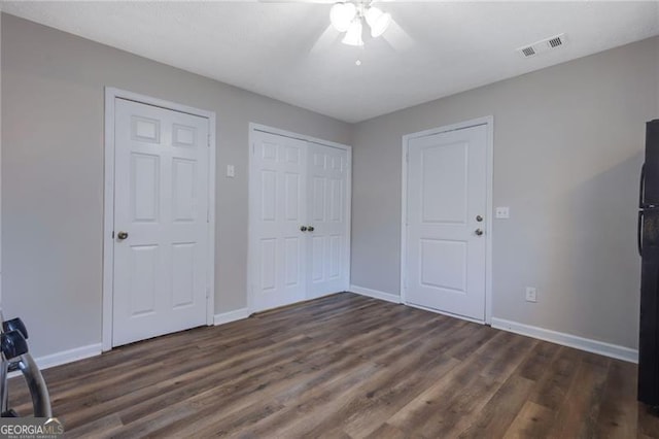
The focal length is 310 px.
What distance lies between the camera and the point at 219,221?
313 centimetres

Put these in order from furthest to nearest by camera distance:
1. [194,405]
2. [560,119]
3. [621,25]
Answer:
[560,119], [621,25], [194,405]

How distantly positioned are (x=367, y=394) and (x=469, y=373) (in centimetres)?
78

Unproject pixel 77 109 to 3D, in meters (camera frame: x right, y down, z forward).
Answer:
(-1.89, -0.82, 2.35)

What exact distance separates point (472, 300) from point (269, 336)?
6.84 feet

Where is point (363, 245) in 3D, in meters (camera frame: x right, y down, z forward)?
(0.48, 0.36, 4.35)

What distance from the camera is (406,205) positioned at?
3.85m

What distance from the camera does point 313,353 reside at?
2.47 metres

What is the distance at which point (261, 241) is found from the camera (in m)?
3.51

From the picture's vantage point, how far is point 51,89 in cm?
224

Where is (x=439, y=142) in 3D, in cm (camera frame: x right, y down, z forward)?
(123, -86, 351)

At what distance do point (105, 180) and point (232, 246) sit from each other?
4.02 ft

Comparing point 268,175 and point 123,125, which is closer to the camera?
point 123,125

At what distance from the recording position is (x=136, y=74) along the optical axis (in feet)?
8.59

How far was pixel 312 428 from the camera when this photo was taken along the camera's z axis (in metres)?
1.60

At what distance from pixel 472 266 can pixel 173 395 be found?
2849 mm

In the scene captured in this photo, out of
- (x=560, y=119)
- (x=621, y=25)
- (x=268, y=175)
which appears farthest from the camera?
(x=268, y=175)

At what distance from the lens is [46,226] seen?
7.30 feet

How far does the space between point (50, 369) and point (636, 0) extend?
14.8 ft

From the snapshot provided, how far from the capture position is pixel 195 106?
9.70 ft

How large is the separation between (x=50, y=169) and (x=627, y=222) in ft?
14.0

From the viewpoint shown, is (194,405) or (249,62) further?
(249,62)

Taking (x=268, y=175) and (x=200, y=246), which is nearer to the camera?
(x=200, y=246)
